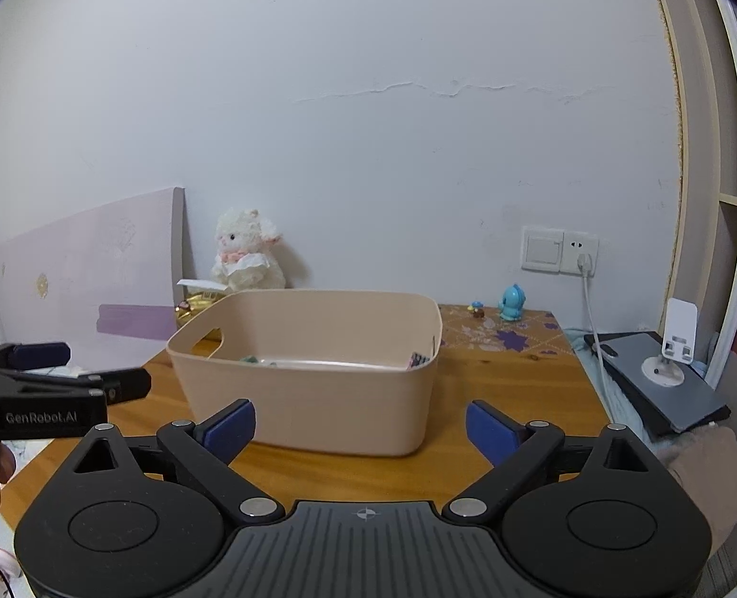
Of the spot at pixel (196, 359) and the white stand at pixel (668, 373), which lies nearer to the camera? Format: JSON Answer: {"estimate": "spot at pixel (196, 359)"}
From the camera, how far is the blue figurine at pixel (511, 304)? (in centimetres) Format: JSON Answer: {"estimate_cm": 65.1}
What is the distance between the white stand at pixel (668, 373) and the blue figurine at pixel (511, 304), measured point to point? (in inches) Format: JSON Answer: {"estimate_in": 14.0}
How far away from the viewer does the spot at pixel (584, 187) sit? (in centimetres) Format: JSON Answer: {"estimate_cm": 61.0}
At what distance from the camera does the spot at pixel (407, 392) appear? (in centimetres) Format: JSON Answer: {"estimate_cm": 30.3}
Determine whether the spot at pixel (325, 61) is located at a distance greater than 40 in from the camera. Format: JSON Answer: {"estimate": false}
